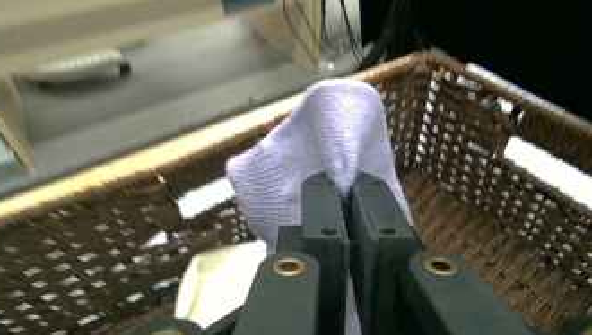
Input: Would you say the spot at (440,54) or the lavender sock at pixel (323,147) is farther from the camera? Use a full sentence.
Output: Of the spot at (440,54) and the lavender sock at pixel (323,147), the camera is farther from the spot at (440,54).
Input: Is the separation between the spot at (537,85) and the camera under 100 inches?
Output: yes
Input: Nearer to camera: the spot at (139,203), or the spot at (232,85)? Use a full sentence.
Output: Weighing the spot at (139,203) against the spot at (232,85) for camera distance, the nearer is the spot at (139,203).
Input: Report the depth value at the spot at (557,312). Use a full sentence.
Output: The distance from the camera to the spot at (557,312) comes out to 11 inches.
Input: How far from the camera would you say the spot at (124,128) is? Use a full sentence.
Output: Relative to the camera, the spot at (124,128) sits at a depth of 59 inches.
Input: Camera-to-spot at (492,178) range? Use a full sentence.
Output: The distance between the lens and the spot at (492,178) is 12 inches.
